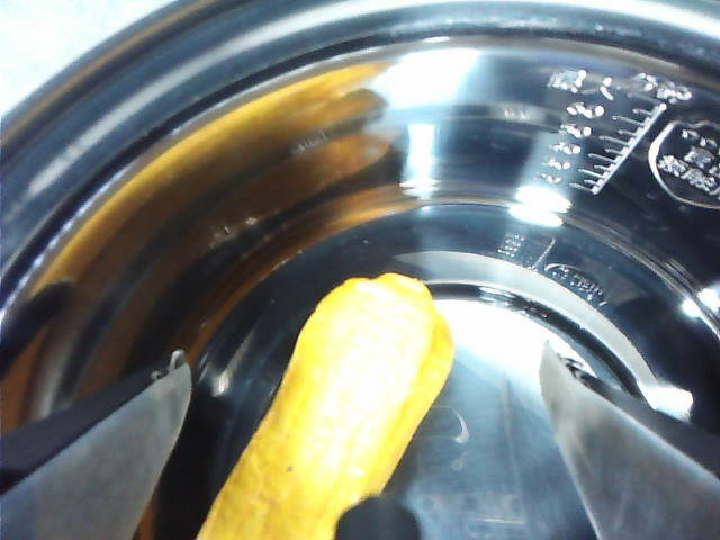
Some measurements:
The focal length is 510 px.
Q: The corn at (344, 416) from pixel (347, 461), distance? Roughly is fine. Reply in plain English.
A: About 1 cm.
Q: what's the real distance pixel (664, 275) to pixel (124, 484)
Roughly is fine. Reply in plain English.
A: The distance is about 16 cm.
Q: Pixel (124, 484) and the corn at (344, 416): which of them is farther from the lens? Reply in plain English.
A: The corn at (344, 416) is the farther one.
